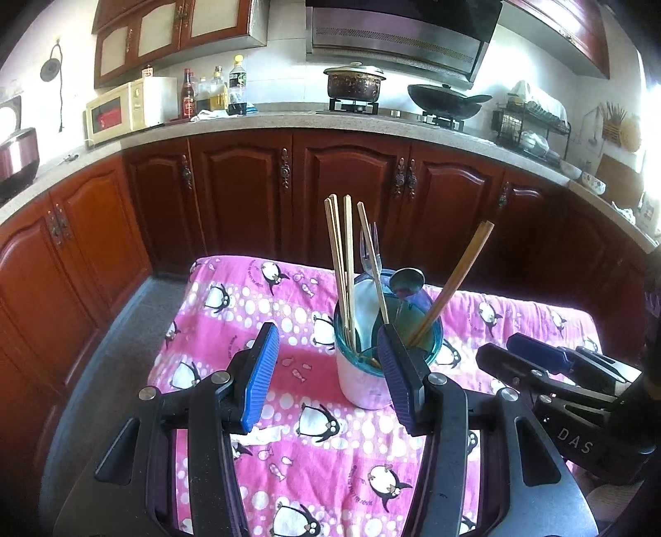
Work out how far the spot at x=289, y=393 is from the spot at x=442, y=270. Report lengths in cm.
94.5 cm

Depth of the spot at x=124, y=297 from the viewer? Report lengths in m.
0.938 m

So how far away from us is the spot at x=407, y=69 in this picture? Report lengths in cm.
96.4 cm

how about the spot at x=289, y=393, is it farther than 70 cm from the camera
no

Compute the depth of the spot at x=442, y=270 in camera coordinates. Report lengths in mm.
1048 mm

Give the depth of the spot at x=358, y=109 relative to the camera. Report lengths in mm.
915 mm

